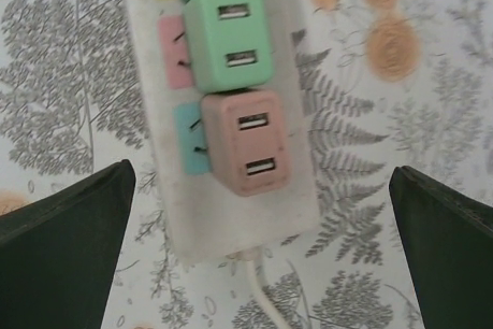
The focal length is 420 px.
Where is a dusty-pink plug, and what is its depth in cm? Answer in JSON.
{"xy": [244, 143], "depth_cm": 16.5}
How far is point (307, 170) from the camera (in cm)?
22.2
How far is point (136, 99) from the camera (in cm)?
22.4
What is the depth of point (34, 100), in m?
0.21
